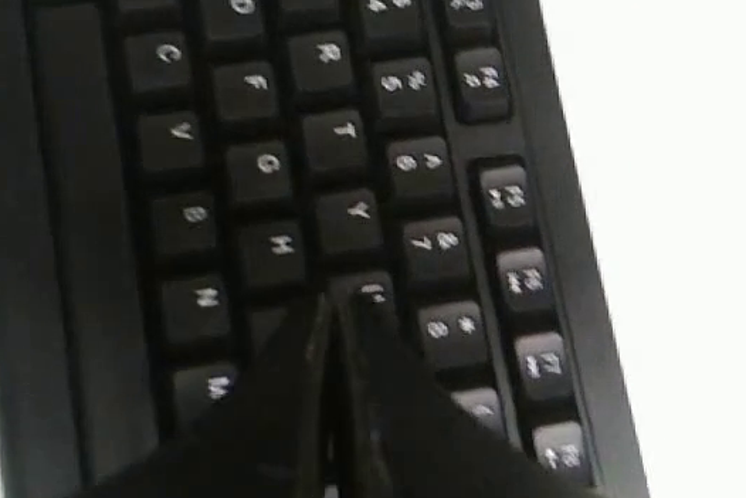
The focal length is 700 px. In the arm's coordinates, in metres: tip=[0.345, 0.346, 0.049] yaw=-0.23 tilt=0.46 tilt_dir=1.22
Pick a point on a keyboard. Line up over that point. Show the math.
Keyboard: at (253, 85)
Spot straight below the gripper: (317, 347)
Gap right in the picture ~ -0.016 m
Gap up in the picture ~ 0.061 m
Picture right, in the arm's axes = (cos(yaw), sin(yaw)) = (cos(-0.23), sin(-0.23)) = (0.974, -0.228)
Picture up, in the arm's axes = (-sin(yaw), cos(yaw)) = (0.228, 0.974)
Move = gap right * picture right + gap up * picture up = -0.016 * (0.974, -0.228) + 0.061 * (0.228, 0.974) = (-0.002, 0.063) m
Target = tip + move = (0.345, 0.346) + (-0.002, 0.063) = (0.343, 0.409) m
Distance to move = sqrt((-0.002)**2 + 0.063**2) = 0.063 m
Lined up before moving (within 0.02 m)? 0.063 >= 0.02, so no
